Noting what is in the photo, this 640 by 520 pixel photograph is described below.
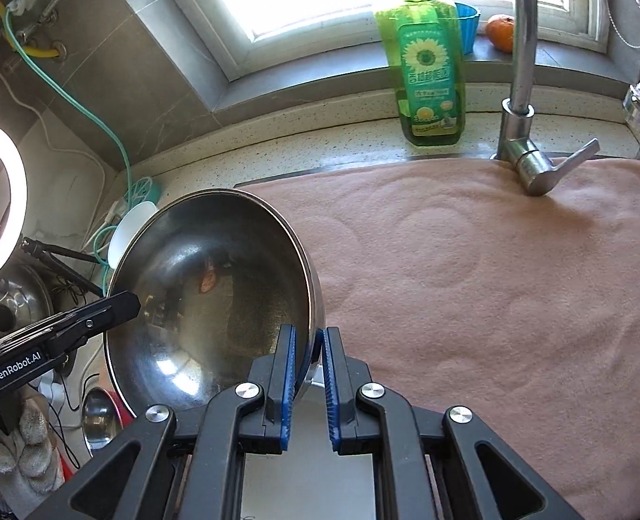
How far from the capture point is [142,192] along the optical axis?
1.680 ft

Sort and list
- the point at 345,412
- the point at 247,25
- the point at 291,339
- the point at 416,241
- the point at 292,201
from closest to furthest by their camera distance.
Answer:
the point at 345,412 → the point at 291,339 → the point at 416,241 → the point at 292,201 → the point at 247,25

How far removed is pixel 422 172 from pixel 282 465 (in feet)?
1.080

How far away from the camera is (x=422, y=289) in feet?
0.808

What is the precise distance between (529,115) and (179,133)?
566 mm

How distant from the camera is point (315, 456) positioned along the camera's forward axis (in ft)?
0.672

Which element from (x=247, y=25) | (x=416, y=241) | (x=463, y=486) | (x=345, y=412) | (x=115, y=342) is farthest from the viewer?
(x=247, y=25)

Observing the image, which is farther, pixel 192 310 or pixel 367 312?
pixel 367 312

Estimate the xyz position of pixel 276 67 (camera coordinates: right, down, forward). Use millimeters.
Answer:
(-74, -350, 441)

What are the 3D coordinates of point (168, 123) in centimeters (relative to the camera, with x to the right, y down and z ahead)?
(-28.6, -26.2, 45.6)

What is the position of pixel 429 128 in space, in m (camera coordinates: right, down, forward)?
(0.142, -0.168, 0.327)

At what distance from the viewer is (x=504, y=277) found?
8.82 inches

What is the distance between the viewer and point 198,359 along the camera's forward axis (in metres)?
0.159

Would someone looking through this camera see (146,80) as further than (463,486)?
Yes

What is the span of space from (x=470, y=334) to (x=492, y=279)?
53mm

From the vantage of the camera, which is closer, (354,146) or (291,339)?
(291,339)

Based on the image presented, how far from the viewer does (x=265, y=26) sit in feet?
1.320

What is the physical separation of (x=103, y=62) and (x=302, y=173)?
0.418 metres

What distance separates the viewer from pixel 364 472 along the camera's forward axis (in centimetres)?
18.6

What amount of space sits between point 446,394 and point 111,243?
0.467m

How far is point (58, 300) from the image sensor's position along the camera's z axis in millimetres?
499

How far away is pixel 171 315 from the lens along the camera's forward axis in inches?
6.58
